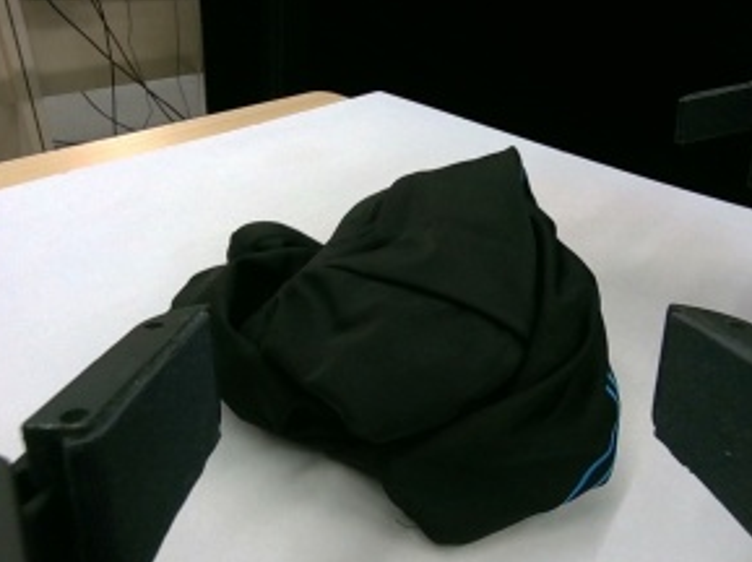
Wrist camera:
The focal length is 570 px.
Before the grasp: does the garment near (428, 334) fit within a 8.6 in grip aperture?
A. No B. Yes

B

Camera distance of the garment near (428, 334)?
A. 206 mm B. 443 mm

A

